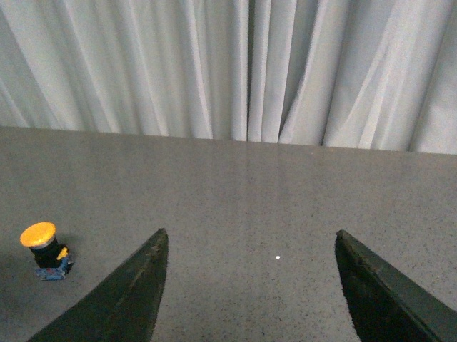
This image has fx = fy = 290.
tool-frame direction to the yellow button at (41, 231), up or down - down
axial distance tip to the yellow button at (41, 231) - 18.3 cm
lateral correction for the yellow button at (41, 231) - 23.5 cm left
